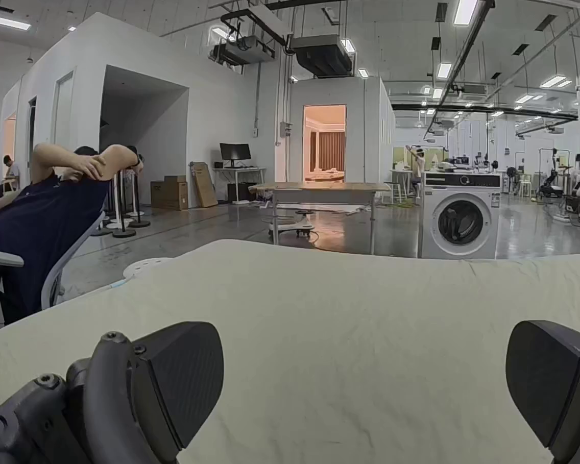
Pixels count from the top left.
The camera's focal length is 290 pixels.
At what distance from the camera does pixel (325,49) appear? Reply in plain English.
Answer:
5.03 m.
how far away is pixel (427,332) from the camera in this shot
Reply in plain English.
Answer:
0.51 m from the camera.
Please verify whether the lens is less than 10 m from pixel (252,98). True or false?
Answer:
True.
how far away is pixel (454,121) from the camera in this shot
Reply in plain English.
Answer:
It's 6.54 m away.
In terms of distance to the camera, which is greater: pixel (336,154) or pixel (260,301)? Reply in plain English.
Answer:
The more distant is pixel (336,154).
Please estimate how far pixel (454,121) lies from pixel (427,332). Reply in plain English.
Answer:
The distance is about 7.98 m.
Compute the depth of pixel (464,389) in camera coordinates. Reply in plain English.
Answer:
0.34 m from the camera.
